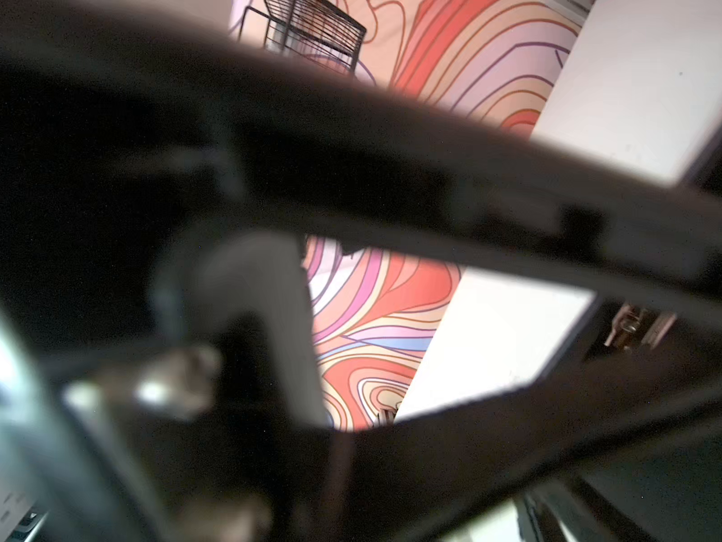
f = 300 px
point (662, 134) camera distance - 0.257 meters
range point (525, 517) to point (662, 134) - 0.329 meters
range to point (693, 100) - 0.242 meters
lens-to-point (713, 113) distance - 0.227 meters
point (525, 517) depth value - 0.062 meters
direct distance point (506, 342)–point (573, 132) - 0.242 meters
